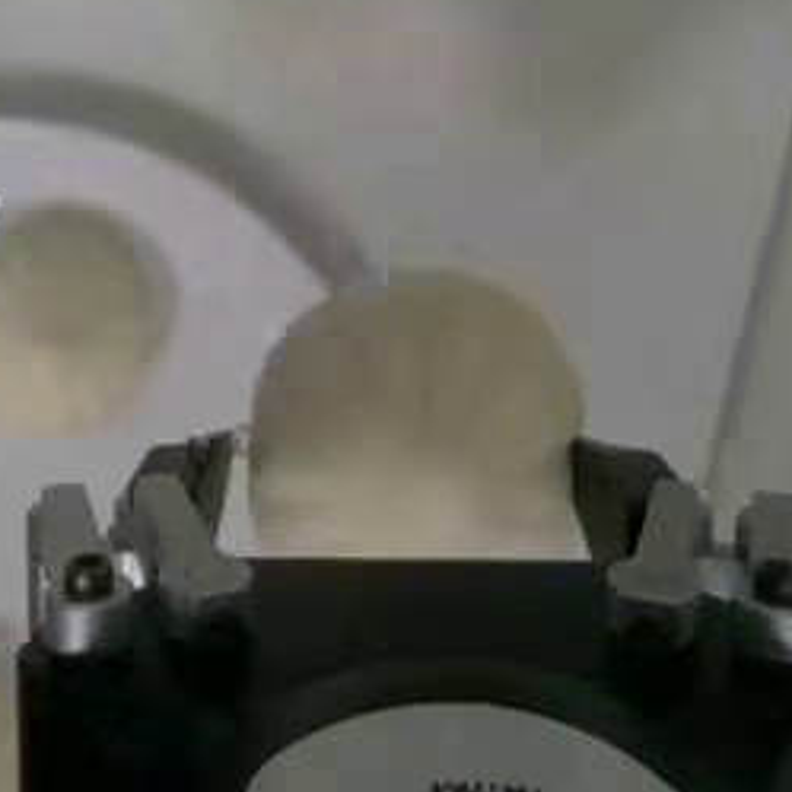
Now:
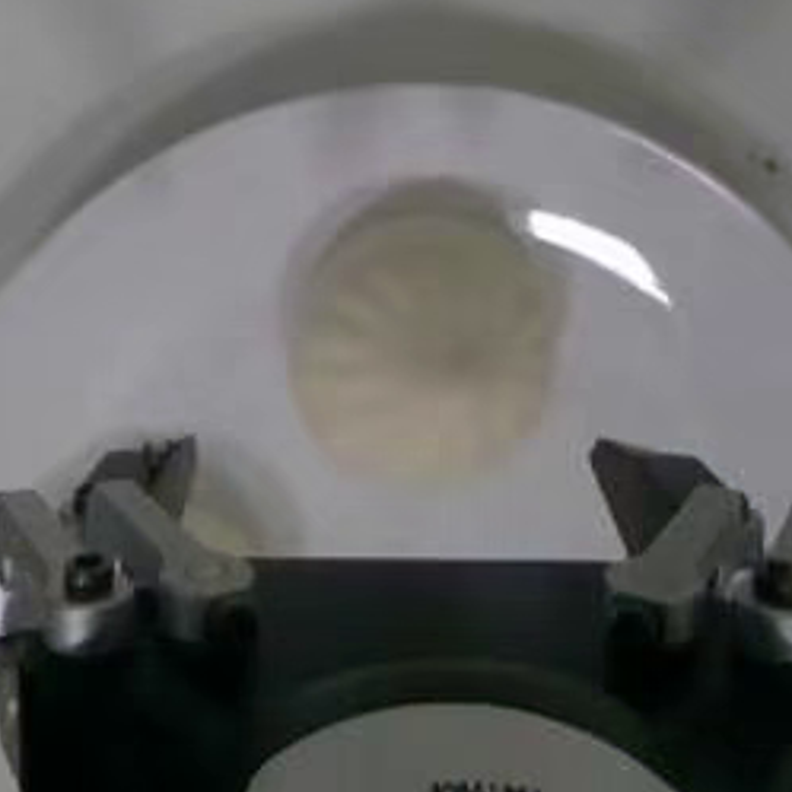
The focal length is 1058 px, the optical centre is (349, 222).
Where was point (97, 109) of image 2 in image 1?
out of view
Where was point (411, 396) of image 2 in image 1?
[26, 364]
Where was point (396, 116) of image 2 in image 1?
[50, 142]
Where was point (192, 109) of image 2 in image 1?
out of view
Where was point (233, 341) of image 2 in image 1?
out of view
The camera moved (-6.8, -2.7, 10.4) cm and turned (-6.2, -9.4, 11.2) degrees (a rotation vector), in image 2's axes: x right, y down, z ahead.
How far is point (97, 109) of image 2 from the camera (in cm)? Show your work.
Same point in image 1: out of view, so can't triangulate
Estimated depth ~ 31.9 cm
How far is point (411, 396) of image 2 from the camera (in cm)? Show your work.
Same point in image 1: (26, 364)
Lens distortion: small
With the camera's turn undone = (26, 364) rotated by (6.2, 9.4, -11.2) degrees = (231, 287)
Shift in x = 231 - 411 = -180 px
Pixels from centre = 231 - 349 = -118 px
Depth = (focal length * move right - pixels from centre * move ahead) / shift = (1058 * (-6.8) - (-118) * 10.4) / (-180) = (-7194.4 - (-1227.2)) / (-180) = -5967.2 / (-180) = 33.2 cm
